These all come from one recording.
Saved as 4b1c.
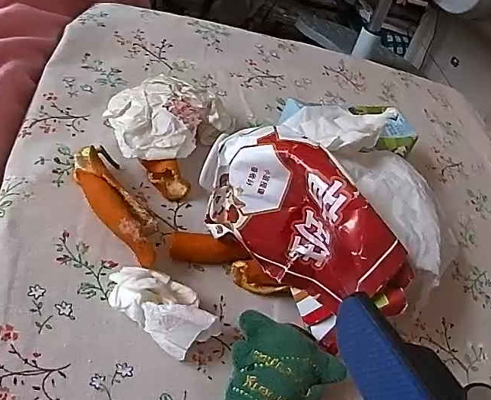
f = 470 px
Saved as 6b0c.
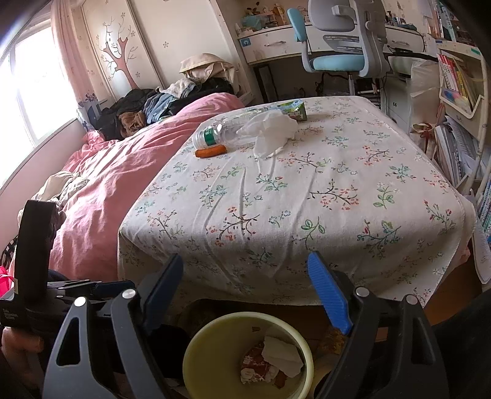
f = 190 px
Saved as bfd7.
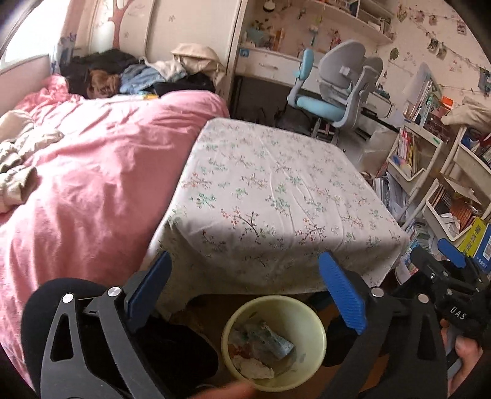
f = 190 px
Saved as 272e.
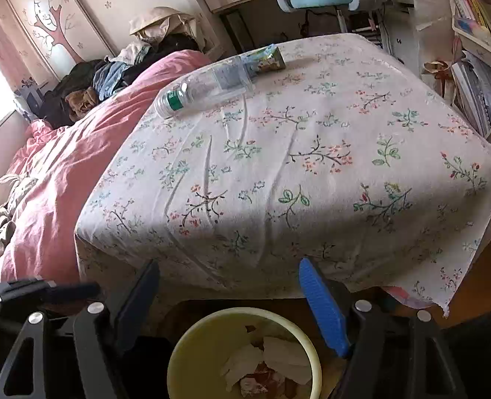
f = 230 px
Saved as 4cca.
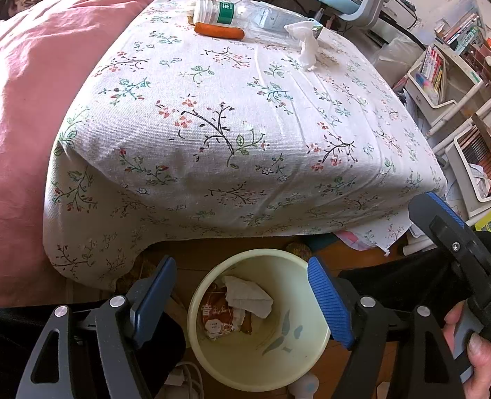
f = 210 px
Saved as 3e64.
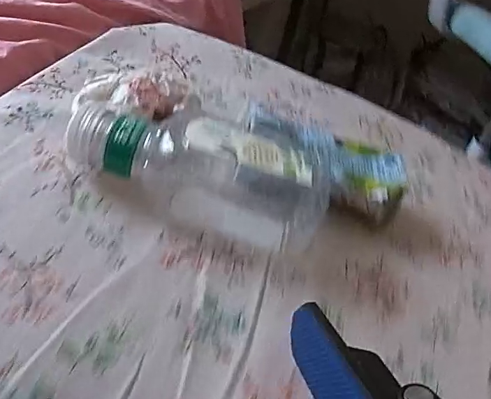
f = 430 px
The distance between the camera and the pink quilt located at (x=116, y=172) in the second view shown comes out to 38 centimetres.
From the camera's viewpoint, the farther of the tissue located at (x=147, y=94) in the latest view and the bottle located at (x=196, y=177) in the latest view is the tissue.
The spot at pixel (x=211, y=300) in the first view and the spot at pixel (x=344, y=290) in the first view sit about 8 centimetres from each other.
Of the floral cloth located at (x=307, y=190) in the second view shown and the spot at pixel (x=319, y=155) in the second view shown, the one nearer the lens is the floral cloth located at (x=307, y=190) in the second view shown.
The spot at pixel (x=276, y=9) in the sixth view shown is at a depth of 112 centimetres.
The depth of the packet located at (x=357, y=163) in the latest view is 31 centimetres.
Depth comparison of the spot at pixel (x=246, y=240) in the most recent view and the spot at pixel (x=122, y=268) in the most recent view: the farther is the spot at pixel (x=246, y=240) in the most recent view.
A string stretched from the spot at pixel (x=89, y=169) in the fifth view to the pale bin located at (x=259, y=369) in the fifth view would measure 37 centimetres.
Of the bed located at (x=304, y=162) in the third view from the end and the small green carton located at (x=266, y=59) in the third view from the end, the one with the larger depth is the small green carton.
